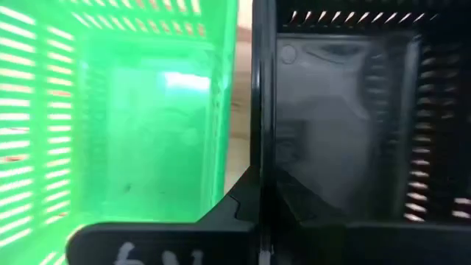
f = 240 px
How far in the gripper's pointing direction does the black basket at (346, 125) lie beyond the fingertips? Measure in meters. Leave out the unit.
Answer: 0.063
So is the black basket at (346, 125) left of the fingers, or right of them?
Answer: right
